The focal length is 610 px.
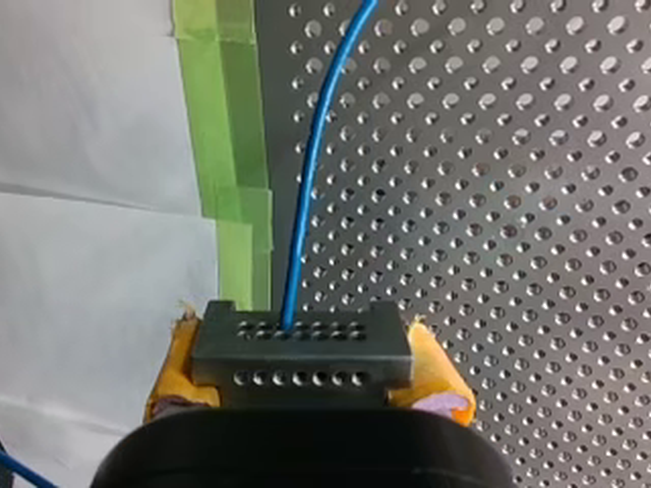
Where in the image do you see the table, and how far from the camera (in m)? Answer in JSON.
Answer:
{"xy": [517, 204], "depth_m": 0.383}

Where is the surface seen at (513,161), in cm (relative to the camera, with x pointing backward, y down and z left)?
(-36.9, -4.8, -11.0)

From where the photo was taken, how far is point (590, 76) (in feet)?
1.117

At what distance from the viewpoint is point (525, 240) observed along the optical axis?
1.278 ft

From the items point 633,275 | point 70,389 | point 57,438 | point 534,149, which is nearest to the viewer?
point 534,149

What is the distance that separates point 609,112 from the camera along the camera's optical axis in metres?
0.347

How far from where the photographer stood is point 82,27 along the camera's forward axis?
38.2cm

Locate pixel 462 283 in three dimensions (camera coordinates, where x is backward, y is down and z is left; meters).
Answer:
(-0.412, 0.026, -0.091)

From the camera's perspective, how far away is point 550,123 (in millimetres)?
355

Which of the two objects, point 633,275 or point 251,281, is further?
point 251,281

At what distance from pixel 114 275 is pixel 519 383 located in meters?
0.315

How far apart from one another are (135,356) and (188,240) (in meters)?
0.137

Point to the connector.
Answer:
(302,352)

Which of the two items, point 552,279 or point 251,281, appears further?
point 251,281

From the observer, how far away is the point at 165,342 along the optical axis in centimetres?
49.5

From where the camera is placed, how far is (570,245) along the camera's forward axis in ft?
1.265

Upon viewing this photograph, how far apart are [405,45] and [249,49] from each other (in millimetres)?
92

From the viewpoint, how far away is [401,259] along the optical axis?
41.1 centimetres

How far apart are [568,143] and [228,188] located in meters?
0.210
